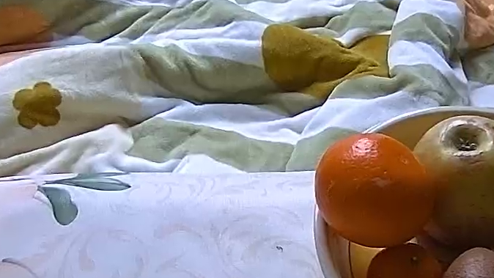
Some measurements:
Q: If the image were wrongly displayed as its mirror image, which way would one look from the yellow-green apple to find the large orange at (374,189), right or left? Answer in JSON.
A: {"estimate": "right"}
Q: Suppose an object were set at the exact midpoint of the yellow-green apple and the large orange at (374,189). Would it show up right of the yellow-green apple in the image? Answer in JSON.
A: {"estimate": "no"}
